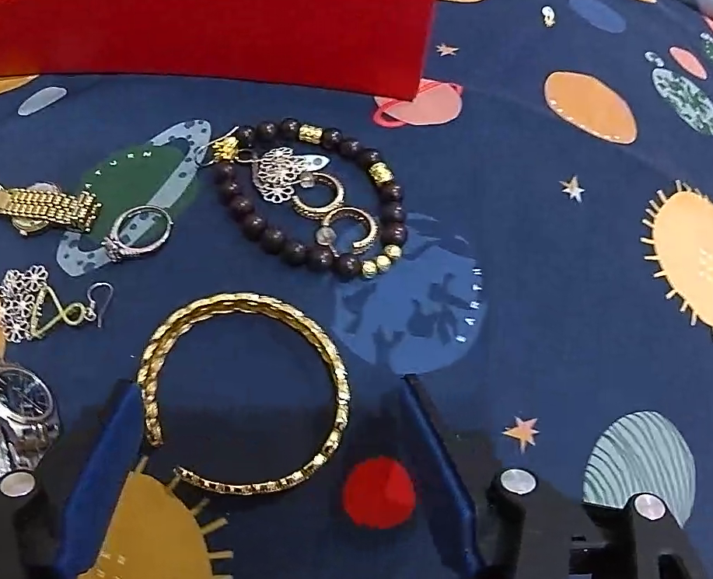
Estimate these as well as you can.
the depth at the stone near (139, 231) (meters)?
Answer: 0.148
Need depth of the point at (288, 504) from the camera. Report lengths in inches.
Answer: 4.6
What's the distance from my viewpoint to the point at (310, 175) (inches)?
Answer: 6.3
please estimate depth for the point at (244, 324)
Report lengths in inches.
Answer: 5.4
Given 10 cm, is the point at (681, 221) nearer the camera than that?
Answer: no
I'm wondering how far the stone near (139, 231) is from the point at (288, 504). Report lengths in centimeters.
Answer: 9.9
